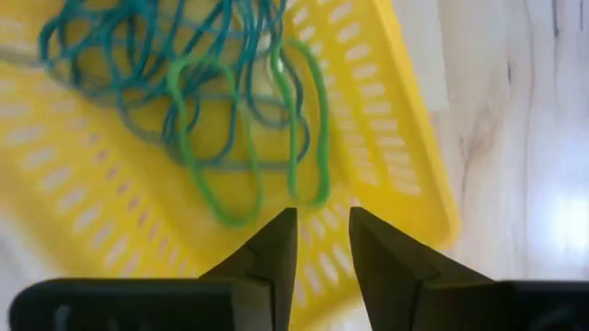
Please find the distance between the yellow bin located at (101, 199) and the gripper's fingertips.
About 9.8 centimeters.

